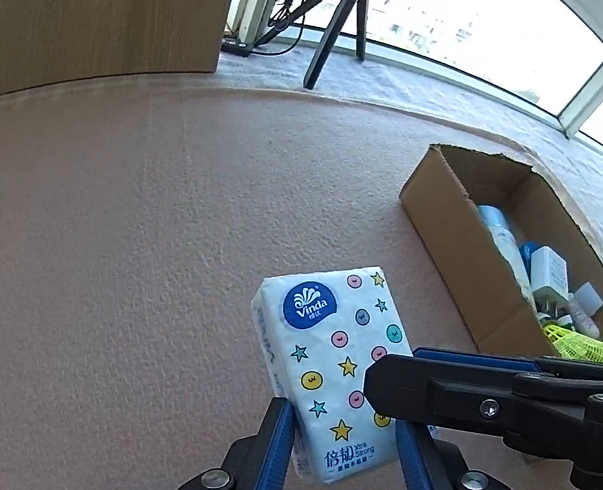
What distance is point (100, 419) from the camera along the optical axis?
0.499 ft

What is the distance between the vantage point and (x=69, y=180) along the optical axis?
0.242 m

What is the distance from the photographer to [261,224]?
0.862 feet

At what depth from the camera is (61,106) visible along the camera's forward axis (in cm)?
29.7

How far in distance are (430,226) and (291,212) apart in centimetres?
11.3

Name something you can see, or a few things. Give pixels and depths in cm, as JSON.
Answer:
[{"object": "open cardboard box", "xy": [454, 229], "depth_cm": 26.3}, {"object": "tripod", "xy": [347, 1], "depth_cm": 39.2}, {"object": "pink mat", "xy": [73, 292], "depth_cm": 19.0}, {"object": "white Vinda tissue pack", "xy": [334, 367], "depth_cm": 11.6}, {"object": "yellow shuttlecock", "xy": [576, 343], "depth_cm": 21.2}]

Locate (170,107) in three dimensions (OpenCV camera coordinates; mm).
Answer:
(-128, -137, 327)

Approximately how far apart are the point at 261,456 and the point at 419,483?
0.132 feet

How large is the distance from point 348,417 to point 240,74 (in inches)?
16.19

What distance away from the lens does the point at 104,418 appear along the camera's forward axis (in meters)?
0.153

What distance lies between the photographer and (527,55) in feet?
2.191

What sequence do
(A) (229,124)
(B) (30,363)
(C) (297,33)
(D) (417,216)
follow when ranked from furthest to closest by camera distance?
(C) (297,33) > (A) (229,124) > (D) (417,216) > (B) (30,363)

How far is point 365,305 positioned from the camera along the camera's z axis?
0.426ft

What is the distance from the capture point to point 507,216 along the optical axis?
372 millimetres

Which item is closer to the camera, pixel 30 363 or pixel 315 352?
pixel 315 352

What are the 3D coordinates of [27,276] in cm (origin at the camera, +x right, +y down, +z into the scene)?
(-17.4, 1.0, 18.7)

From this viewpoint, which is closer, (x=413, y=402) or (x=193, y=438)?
(x=413, y=402)

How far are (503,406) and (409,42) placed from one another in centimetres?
70.4
